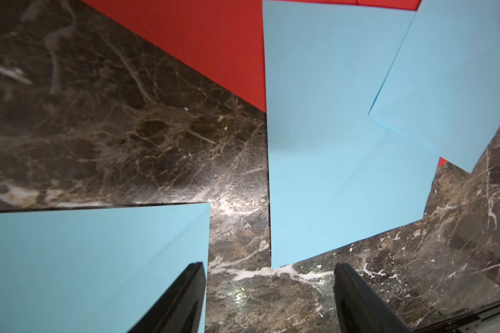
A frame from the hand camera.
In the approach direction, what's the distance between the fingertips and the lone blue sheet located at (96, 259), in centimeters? About 2.2 cm.
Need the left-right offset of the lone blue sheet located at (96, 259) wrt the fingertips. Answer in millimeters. Left 108 mm.
